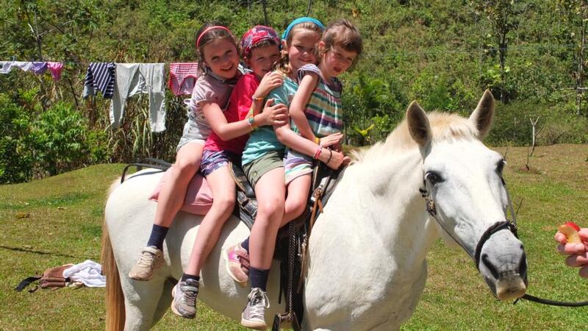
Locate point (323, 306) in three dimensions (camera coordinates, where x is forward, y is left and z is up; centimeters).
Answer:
(279, -14, -67)

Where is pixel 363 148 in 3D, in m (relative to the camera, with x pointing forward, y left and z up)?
(3.10, -0.37, 0.09)

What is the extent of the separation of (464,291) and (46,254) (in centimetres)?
499

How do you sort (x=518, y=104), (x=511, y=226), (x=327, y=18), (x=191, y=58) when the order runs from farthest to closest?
(x=327, y=18) > (x=191, y=58) > (x=518, y=104) > (x=511, y=226)

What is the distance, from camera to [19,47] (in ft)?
46.5

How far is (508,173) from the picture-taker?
12.1 meters

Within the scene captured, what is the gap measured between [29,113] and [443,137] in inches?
512

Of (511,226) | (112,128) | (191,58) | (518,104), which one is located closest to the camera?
(511,226)

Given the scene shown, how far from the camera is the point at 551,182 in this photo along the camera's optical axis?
1141cm

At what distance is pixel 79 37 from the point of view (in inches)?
622

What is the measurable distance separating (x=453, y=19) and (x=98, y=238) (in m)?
20.2

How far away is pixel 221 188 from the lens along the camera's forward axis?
308 centimetres

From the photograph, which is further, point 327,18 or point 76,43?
point 327,18

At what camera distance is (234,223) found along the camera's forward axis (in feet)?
10.4

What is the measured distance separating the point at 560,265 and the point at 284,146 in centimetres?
512

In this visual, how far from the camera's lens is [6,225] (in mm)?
8641

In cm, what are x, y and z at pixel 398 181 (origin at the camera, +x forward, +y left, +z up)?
(268, -48, -7)

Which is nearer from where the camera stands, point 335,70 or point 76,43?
point 335,70

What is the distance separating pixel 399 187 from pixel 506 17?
16.5 m

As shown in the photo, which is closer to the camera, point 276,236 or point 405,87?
point 276,236

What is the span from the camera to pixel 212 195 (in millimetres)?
3193

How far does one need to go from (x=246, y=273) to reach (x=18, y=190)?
10.0 metres

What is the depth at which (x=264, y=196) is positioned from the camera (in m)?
2.85
